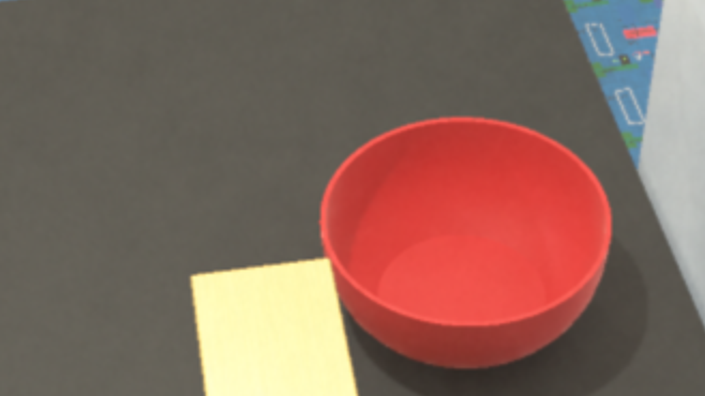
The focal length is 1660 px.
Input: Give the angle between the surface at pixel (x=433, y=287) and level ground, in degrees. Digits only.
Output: 0
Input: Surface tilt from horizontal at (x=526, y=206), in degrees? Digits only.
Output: 57
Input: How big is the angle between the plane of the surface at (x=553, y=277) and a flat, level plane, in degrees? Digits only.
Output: 42
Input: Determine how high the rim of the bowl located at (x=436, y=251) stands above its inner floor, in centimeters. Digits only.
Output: 6
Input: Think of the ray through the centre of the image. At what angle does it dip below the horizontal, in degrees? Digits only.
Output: 45
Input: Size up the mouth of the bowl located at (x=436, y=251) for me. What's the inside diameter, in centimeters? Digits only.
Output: 14
